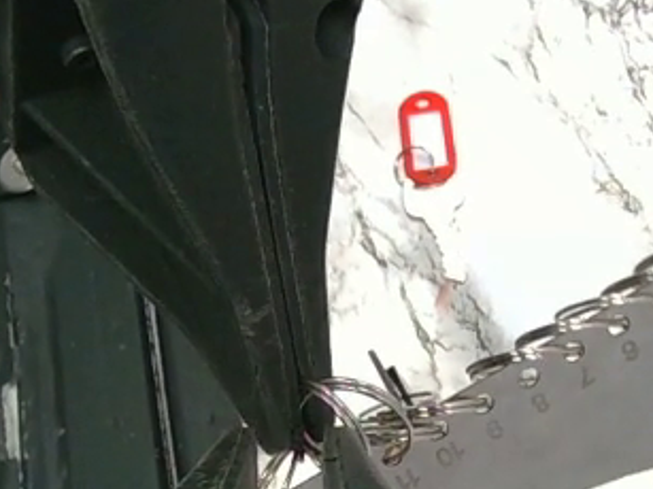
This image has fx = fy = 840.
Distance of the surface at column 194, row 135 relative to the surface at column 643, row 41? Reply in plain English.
Looks like 29.5 cm.
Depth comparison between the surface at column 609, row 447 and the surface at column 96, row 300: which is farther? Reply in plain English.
The more distant is the surface at column 96, row 300.
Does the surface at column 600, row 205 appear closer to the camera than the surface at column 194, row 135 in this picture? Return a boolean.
false
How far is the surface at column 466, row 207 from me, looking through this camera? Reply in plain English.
Looks like 34.9 cm.
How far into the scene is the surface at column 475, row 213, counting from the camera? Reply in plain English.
The surface at column 475, row 213 sits about 34.7 cm away.
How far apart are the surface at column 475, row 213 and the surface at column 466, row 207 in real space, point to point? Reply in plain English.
I'd say 0.5 cm.
